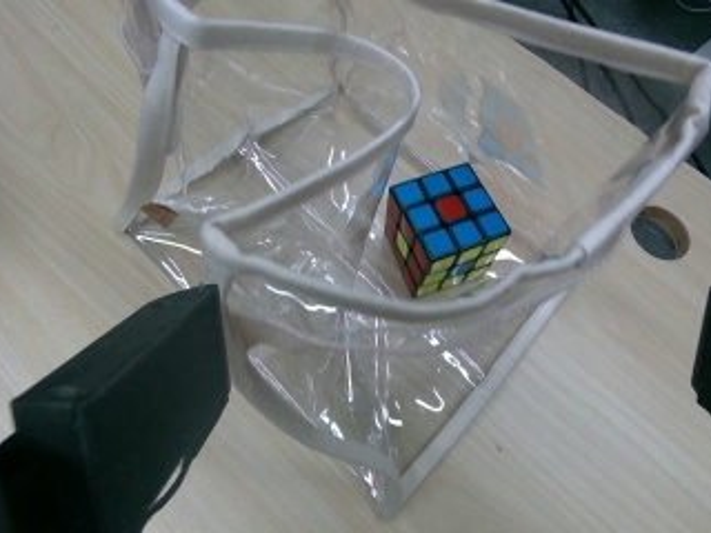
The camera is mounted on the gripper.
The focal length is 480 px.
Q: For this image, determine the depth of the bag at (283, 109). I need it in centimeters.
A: 37.9 centimeters
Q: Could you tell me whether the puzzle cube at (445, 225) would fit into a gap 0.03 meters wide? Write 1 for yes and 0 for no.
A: 0
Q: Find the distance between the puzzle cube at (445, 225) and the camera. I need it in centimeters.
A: 28.7 centimeters
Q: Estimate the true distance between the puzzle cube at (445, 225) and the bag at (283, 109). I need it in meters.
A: 0.181 meters
